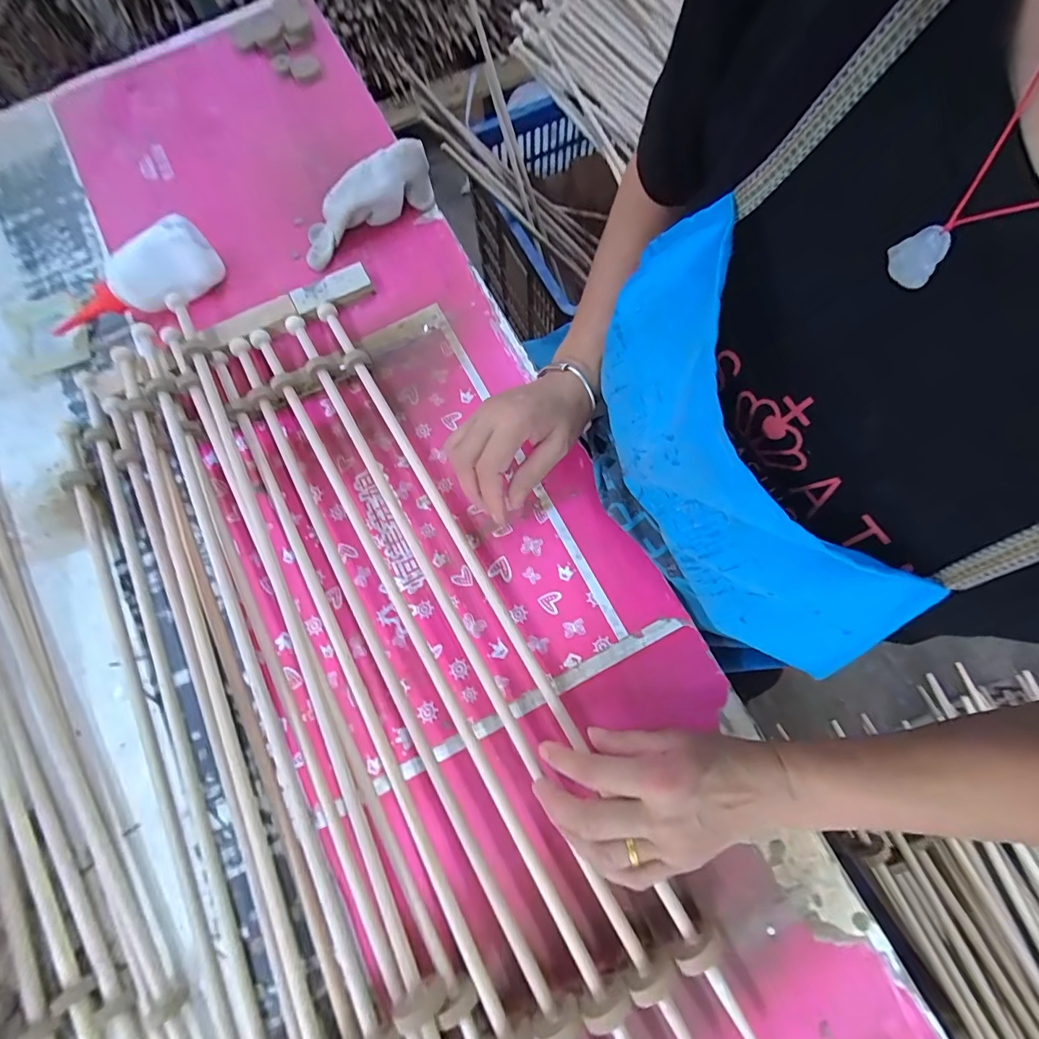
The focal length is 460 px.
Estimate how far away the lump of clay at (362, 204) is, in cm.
50.5
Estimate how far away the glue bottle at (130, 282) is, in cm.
48.2
